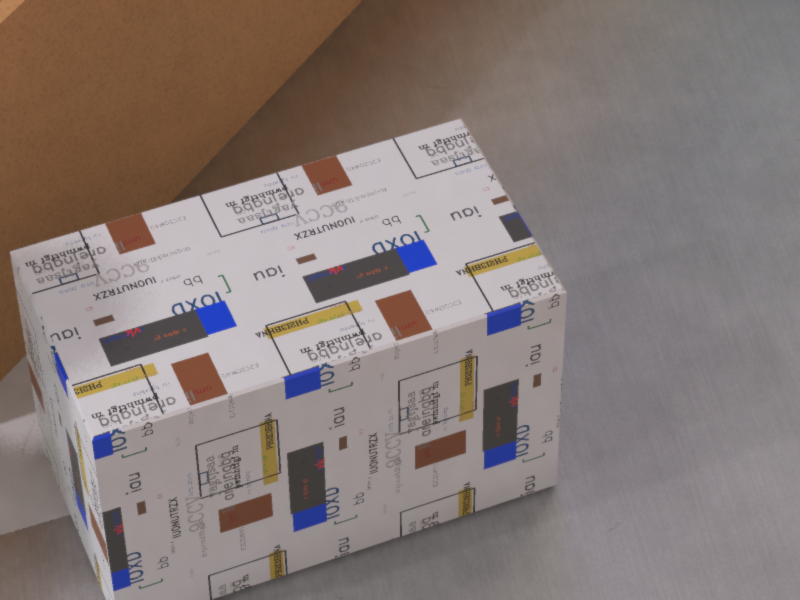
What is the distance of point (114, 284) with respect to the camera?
0.712m

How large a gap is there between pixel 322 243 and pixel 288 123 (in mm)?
150

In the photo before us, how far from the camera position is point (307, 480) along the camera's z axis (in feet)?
2.374

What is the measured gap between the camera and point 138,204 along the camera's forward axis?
82.5 cm

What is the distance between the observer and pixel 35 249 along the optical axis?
0.720m

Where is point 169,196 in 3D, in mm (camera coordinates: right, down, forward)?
(-69, -31, 840)

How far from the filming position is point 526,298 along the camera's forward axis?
2.322ft

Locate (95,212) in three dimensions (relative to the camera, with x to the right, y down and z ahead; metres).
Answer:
(-0.087, -0.025, 0.804)

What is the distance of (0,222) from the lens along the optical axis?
760 mm

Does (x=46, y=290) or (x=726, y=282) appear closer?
(x=46, y=290)

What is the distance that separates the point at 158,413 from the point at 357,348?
5.2 centimetres

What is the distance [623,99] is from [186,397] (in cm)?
23.7

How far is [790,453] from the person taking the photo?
0.777 m

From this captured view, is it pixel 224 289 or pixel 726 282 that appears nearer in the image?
pixel 224 289

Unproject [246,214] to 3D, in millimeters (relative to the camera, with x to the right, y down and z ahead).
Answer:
(-40, -22, 728)

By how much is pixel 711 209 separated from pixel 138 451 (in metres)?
0.227

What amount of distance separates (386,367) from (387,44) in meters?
0.209

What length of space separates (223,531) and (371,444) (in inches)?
1.75

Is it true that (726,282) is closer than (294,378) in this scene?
No

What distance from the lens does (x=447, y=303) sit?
707 mm

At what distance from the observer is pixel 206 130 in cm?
84.4
